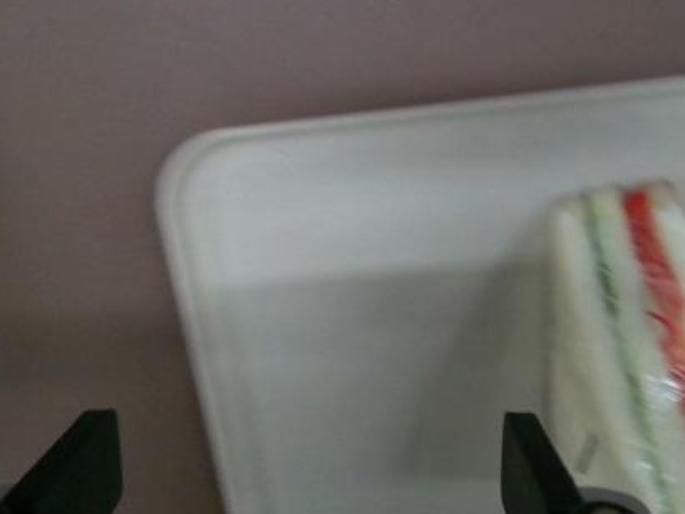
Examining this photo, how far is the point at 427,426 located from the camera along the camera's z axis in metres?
0.319

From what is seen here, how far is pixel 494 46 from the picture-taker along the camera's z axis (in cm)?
25.5

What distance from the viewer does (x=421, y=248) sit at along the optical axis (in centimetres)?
28.7

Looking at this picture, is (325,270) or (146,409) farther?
(146,409)

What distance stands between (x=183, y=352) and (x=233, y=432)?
0.048m

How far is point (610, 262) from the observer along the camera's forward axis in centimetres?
25.5

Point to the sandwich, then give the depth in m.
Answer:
[654, 355], 0.236 m

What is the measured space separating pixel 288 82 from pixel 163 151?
6.4 cm

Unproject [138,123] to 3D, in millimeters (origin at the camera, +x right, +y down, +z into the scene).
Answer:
(-88, -58, 280)

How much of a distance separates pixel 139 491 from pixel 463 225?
219mm

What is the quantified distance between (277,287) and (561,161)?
0.137m

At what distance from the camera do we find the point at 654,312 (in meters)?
0.242

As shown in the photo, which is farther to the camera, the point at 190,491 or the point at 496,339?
the point at 190,491

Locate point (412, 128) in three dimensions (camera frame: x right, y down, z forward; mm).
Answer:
(30, -54, 268)

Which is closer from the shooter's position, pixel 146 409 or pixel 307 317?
pixel 307 317

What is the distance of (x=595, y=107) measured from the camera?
10.18 inches

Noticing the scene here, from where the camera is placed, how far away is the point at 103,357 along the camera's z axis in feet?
1.059

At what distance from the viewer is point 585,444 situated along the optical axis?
0.272 meters
